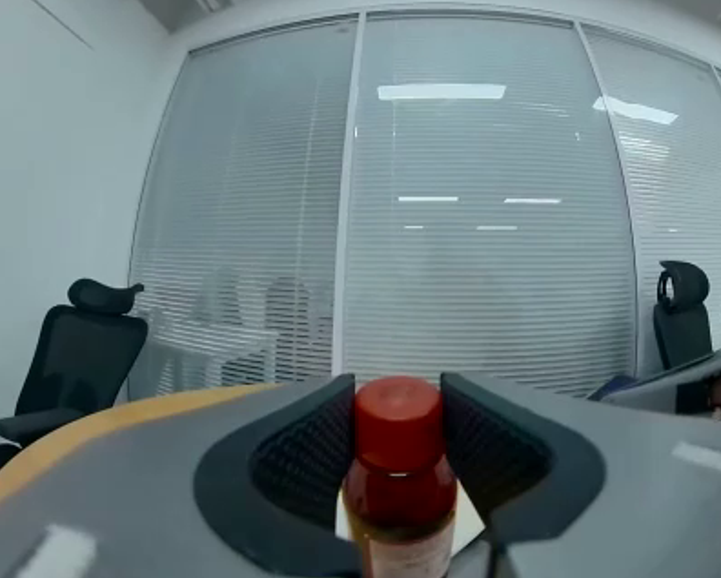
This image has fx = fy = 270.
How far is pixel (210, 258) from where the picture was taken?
It's 1.087 metres away.

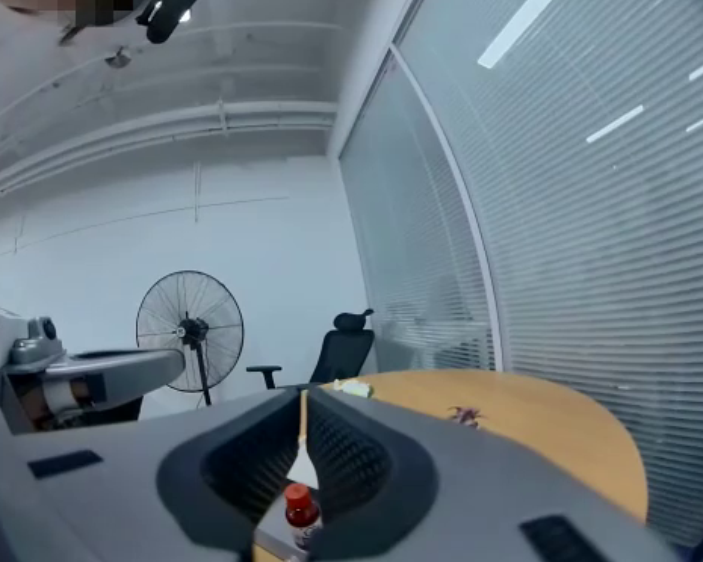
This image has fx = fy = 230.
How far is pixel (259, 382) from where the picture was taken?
It's 1.636 metres away.

